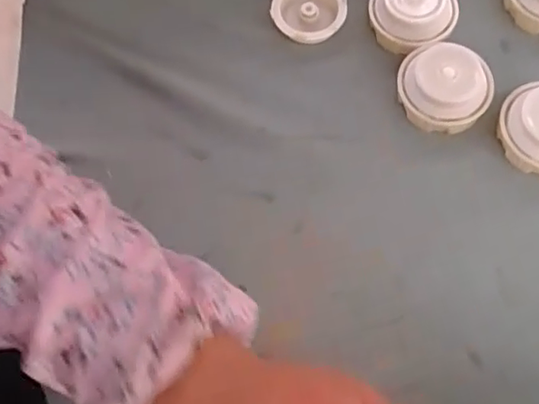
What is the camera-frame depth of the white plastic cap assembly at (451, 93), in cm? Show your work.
Edges: (397, 87), (494, 87)
True size across the line of sight: about 6.6 cm
Size in the image = 494 - 397 = 97 px
Focal length: about 590 px
Depth = focal length * true size / size in the image = 590 * 6.6 / 97 = 40.1 cm
